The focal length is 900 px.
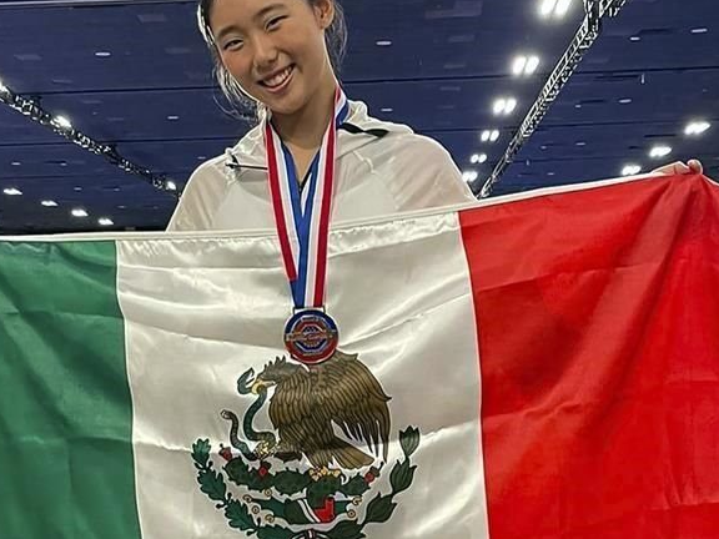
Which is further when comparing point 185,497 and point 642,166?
point 642,166

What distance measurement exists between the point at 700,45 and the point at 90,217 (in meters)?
18.1

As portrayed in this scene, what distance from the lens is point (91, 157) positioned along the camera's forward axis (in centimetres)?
1674

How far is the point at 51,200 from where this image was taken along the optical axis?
21.8 m

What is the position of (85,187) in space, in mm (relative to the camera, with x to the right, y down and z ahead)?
(-6088, -1809, 20072)

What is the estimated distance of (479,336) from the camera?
138 cm

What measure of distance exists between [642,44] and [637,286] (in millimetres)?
10236

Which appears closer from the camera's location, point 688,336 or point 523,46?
point 688,336

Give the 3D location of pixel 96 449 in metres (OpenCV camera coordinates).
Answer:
(-0.42, 0.29, 1.42)

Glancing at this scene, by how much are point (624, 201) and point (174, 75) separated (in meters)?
10.7

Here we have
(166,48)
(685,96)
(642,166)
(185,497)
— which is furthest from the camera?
(642,166)

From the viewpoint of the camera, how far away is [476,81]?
12.4 meters

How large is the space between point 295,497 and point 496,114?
13677 millimetres

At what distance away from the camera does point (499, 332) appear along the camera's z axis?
1.39 meters

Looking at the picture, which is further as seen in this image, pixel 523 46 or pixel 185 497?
pixel 523 46

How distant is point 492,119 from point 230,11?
13920 mm

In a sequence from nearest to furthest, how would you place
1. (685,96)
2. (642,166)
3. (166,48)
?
(166,48) → (685,96) → (642,166)

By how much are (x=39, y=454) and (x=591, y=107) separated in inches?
538

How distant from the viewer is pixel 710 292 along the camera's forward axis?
1.42 meters

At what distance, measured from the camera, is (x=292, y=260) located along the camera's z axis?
1332mm

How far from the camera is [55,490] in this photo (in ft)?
4.69

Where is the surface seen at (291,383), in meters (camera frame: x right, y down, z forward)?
(-0.10, 0.17, 1.30)

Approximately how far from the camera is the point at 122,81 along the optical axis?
11.8m
